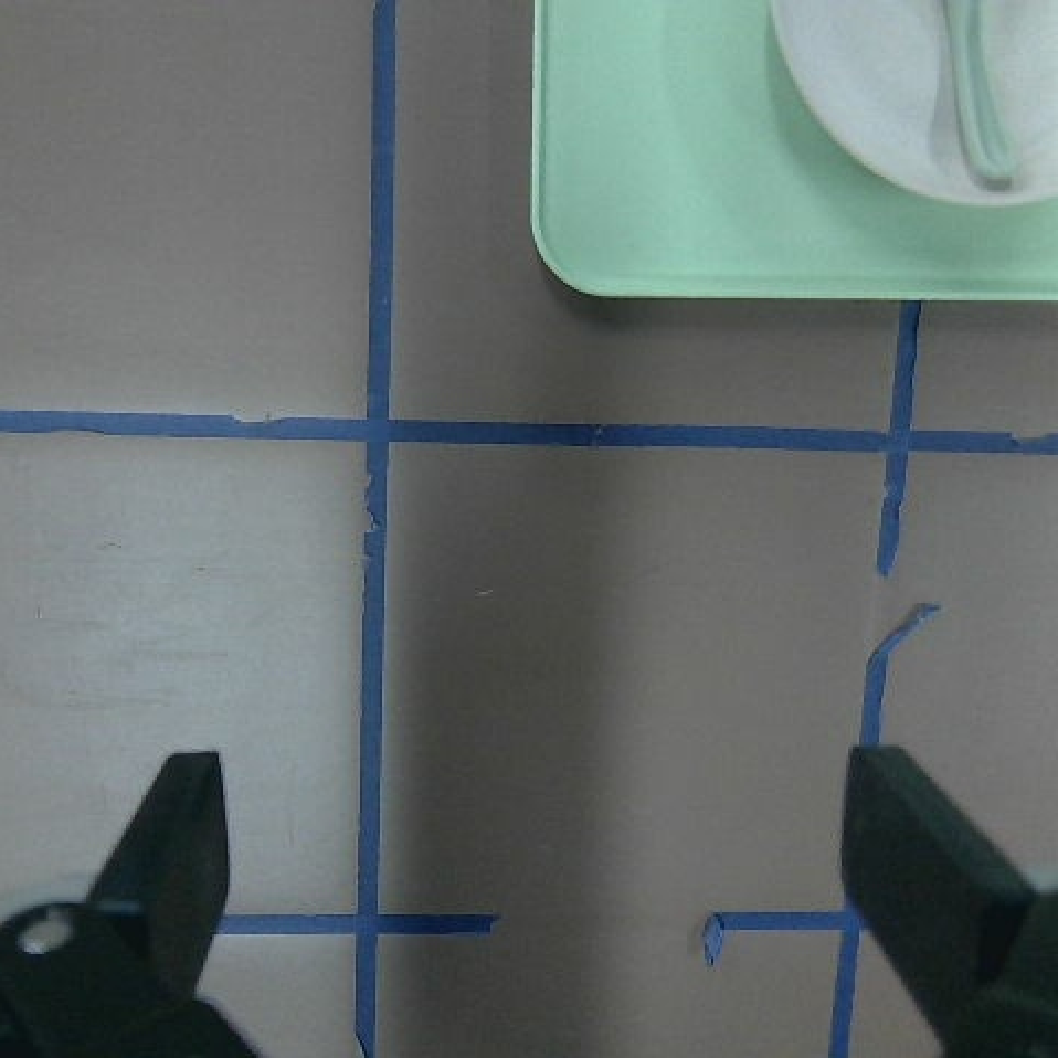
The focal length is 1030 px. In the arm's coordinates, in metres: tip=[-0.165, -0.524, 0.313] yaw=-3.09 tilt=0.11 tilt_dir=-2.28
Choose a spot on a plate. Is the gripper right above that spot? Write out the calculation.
Plate: pixel (869, 60)
Where the gripper would land: (447, 525)
Offset right in the image ≈ 0.180 m
Offset up in the image ≈ 0.196 m
Image right, in the arm's axes = (cos(yaw), sin(yaw)) = (cos(-3.09), sin(-3.09)) = (-0.999, -0.052)
Image up, in the arm's axes = (-sin(yaw), cos(yaw)) = (0.052, -0.999)
Move = offset right × image right + offset up × image up = 0.180 × (-0.999, -0.052) + 0.196 × (0.052, -0.999) = (-0.170, -0.205) m
Target = tip + move = (-0.165, -0.524) + (-0.170, -0.205) = (-0.335, -0.729) m
Length of the move = √((-0.170)² + (-0.205)²) = 0.266 m
Lined up (within 0.02 m)? 0.266 ≥ 0.02, so no
